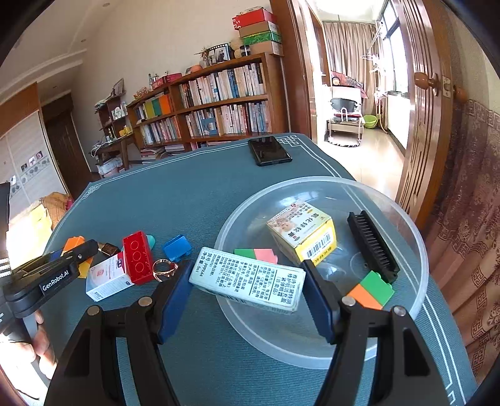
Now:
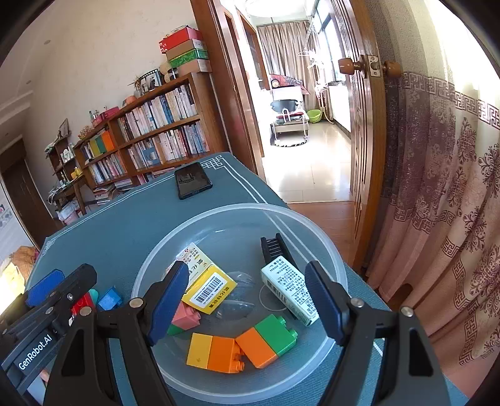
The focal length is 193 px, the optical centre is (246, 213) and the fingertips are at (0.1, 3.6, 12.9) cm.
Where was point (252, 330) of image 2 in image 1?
[359, 286]
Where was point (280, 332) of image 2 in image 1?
[381, 285]
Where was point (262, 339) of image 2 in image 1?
[368, 293]
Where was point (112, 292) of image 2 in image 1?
[183, 239]
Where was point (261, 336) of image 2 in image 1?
[367, 291]
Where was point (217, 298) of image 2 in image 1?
[319, 257]
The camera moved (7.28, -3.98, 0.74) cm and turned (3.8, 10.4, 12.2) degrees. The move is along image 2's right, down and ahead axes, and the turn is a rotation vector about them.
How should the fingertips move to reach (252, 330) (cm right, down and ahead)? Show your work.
Same point in image 1: (359, 286)
Lens distortion: too large to triangulate
Depth by eye: about 13.2 cm
Right of the camera: about 0.5 cm
Down from the camera: about 9.2 cm
From the fingertips = (right, down, depth) - fingertips = (0.5, 9.2, 13.2) - (0.1, 3.6, 12.9) = (0.4, 5.6, 0.3) cm
Between the fingers? no
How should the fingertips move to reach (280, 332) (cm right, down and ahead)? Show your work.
Same point in image 1: (381, 285)
Lens distortion: too large to triangulate
Depth by eye: about 12.7 cm
Right of the camera: about 2.6 cm
Down from the camera: about 9.2 cm
From the fingertips = (right, down, depth) - fingertips = (2.6, 9.2, 12.7) - (0.1, 3.6, 12.9) = (2.5, 5.6, -0.2) cm
Between the fingers? no
